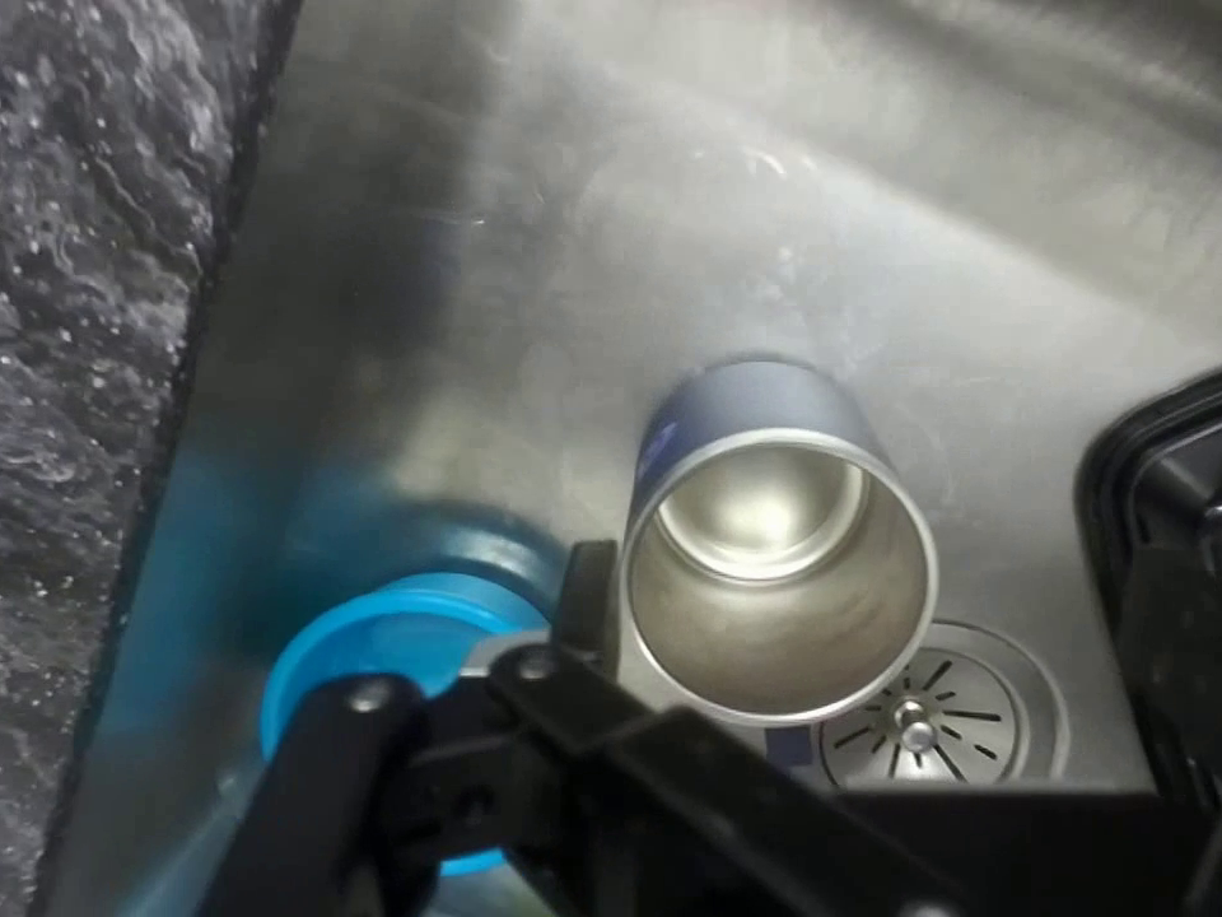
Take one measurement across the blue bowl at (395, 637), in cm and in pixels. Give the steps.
Physical span ≈ 9.2 cm
Edges: (263, 696), (521, 597)
Span in the image = √((521 − 263)² + (696 − 597)²) = 276 px
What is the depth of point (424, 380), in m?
0.336
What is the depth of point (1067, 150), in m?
0.310
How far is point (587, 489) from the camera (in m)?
0.349
